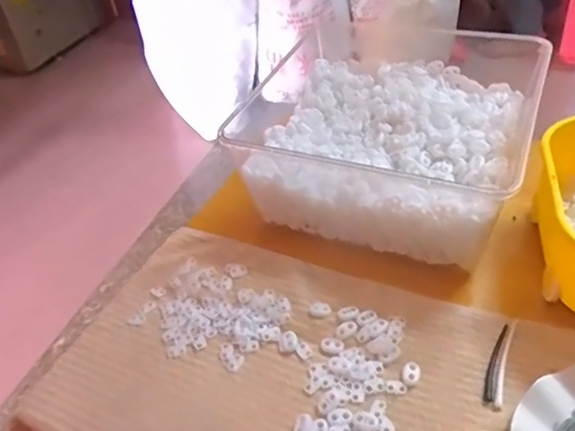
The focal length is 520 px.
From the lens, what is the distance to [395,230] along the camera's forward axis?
0.537 metres

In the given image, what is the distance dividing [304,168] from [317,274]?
4.62 inches

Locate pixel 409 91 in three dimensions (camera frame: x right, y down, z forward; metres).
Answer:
(0.154, -0.156, 0.656)

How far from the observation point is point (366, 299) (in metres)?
0.539

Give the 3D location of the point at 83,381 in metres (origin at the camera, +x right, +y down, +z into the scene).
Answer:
(-0.198, 0.160, 0.503)

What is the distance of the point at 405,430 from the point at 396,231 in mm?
192

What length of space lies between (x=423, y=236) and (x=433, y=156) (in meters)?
0.108

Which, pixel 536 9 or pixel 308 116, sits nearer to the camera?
pixel 308 116

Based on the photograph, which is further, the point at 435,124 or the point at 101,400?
the point at 435,124

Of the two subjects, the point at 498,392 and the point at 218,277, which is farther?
the point at 218,277

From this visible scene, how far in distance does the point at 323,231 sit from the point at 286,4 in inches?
44.94

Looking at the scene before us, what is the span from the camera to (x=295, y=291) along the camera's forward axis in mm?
553

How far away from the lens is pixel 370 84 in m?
0.676

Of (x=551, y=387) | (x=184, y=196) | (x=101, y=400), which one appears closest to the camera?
(x=551, y=387)

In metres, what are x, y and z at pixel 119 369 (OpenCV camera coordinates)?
(-0.165, 0.152, 0.511)

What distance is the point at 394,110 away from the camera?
2.047 ft

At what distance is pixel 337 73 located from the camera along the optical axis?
0.702 meters

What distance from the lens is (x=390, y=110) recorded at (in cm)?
62.6

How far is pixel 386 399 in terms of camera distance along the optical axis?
0.459 metres

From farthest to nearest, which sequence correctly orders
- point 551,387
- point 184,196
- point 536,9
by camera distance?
point 536,9, point 184,196, point 551,387

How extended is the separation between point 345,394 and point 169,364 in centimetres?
17.3

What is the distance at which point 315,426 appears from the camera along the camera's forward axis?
44.3cm

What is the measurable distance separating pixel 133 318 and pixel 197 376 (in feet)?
0.334
